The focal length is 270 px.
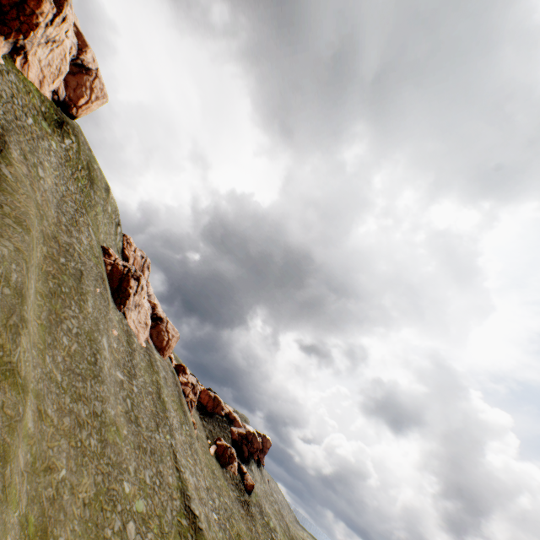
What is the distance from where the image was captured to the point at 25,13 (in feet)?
107

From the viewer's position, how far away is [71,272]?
31.3m

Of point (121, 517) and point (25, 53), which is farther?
point (25, 53)

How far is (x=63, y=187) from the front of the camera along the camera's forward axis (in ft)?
128

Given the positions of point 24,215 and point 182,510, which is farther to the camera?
point 182,510

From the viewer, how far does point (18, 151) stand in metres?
28.8

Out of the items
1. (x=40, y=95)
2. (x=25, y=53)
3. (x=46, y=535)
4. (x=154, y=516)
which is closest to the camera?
(x=46, y=535)

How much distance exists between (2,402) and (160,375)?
36.5 m

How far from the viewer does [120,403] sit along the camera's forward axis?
31500 mm

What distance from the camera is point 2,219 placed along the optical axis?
1819 cm

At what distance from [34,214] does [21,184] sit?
172 inches

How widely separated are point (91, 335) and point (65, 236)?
533 inches

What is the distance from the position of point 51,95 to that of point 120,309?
34.3 metres

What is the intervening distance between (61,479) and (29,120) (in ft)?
132

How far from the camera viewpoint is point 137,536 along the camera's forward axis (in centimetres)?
2364

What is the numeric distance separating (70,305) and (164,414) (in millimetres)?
22368

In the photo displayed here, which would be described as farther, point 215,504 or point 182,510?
point 215,504

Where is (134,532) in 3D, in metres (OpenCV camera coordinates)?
(-11.78, 22.86, 23.48)

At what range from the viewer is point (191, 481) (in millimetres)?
37781

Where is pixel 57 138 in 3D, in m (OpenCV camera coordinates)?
(-31.63, -19.56, 40.25)

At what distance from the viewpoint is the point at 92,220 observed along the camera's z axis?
4569cm

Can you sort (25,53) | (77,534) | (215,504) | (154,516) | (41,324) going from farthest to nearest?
1. (215,504)
2. (25,53)
3. (154,516)
4. (41,324)
5. (77,534)

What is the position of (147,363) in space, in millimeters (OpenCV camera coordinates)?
(-20276, 15399, 44594)
